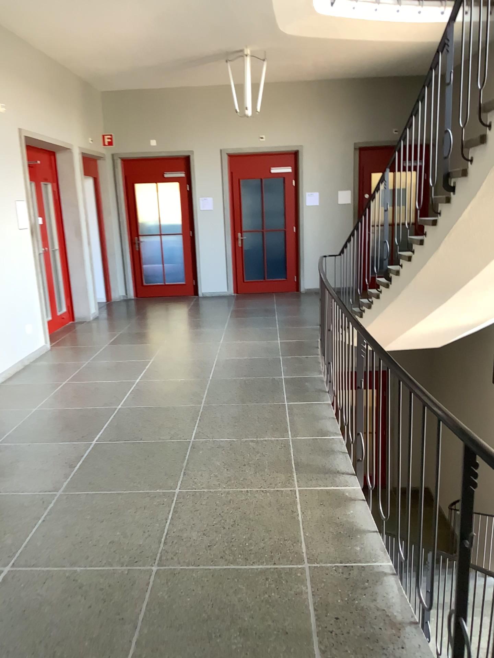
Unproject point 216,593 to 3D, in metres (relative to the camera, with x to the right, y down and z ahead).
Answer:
(-0.13, 1.15, 2.31)

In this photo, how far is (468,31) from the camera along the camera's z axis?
124 inches

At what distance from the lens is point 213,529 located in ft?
9.07

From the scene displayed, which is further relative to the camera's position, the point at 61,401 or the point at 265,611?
the point at 61,401

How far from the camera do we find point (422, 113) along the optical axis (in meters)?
4.12

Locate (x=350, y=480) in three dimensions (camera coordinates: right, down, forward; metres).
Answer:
(0.61, 0.94, 3.21)

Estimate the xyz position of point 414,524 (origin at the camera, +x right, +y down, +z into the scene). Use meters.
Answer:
(0.65, 0.78, 2.10)

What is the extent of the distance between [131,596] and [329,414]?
88.1 inches

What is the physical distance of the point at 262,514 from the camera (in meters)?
2.90

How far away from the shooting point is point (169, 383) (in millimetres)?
4980

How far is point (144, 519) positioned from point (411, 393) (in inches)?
61.9

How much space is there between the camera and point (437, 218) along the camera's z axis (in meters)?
3.84

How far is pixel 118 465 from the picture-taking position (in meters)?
3.47

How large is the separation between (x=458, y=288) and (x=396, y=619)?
298 centimetres

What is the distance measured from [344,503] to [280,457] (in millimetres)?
650

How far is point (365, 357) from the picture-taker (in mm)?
2969

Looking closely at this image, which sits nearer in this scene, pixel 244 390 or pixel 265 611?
pixel 265 611

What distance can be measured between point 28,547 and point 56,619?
56 cm

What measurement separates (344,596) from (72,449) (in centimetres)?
216

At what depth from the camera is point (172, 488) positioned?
3174 mm
